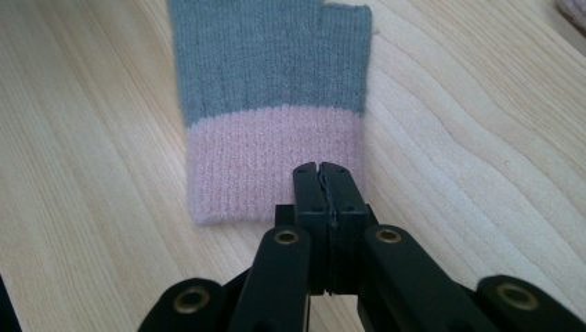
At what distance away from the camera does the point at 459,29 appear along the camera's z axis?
0.155 meters

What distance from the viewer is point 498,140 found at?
141mm

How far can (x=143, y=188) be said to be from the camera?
0.512 feet

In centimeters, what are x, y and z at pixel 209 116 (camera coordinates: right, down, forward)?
(-4.2, -2.5, 15.3)

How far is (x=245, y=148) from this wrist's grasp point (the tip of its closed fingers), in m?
0.049

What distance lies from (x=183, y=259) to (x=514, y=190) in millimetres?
159

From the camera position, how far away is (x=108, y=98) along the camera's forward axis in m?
0.170

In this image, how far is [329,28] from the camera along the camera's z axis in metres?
0.158

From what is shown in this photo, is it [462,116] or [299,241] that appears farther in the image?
[462,116]

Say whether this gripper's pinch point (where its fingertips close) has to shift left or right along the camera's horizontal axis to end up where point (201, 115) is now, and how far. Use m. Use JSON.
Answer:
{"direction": "left", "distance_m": 0.056}

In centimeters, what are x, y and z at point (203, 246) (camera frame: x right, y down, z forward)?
(-4.3, 4.0, 14.6)

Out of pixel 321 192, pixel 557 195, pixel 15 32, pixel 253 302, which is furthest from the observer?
pixel 15 32

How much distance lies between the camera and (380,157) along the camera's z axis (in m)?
0.146

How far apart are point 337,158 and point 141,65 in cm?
12.5

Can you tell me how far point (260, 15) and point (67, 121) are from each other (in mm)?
124

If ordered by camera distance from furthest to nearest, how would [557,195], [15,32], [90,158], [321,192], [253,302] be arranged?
[15,32] > [90,158] > [557,195] > [321,192] > [253,302]

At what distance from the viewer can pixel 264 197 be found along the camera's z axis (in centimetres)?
13.2

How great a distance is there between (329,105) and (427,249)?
0.081 meters

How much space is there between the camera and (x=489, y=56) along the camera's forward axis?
15.0 cm

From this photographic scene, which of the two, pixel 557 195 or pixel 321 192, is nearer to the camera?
pixel 321 192

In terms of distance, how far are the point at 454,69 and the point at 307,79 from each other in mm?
74

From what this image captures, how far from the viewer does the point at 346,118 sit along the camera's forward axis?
14.7cm

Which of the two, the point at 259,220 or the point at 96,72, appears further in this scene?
the point at 96,72

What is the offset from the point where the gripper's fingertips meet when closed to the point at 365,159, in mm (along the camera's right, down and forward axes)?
(27, -9, 34)

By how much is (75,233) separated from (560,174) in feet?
0.778

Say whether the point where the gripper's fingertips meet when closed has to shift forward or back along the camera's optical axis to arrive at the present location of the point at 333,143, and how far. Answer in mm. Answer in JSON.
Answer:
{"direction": "forward", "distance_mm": 28}

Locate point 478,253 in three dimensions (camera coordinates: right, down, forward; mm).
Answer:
(82, 39, 132)
